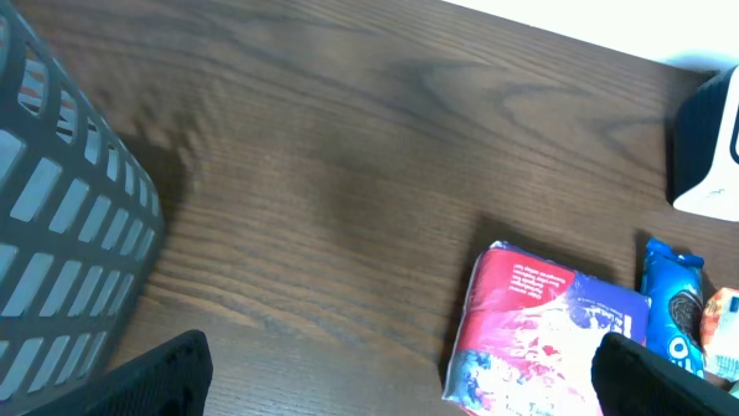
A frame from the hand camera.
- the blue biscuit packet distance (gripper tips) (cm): 33.5
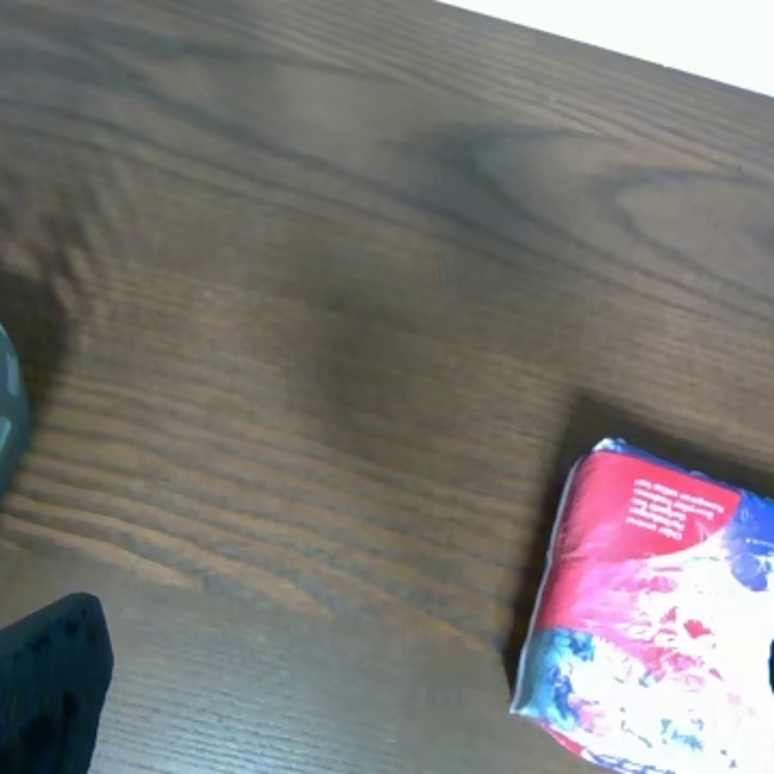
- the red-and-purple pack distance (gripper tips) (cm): 21.3
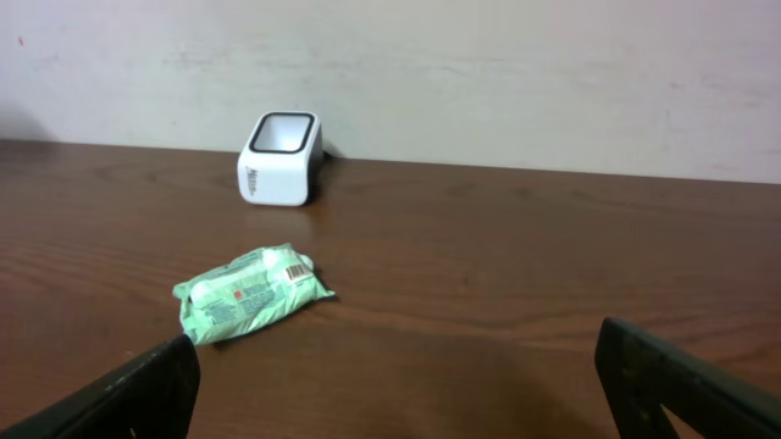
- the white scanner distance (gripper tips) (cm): 41.1
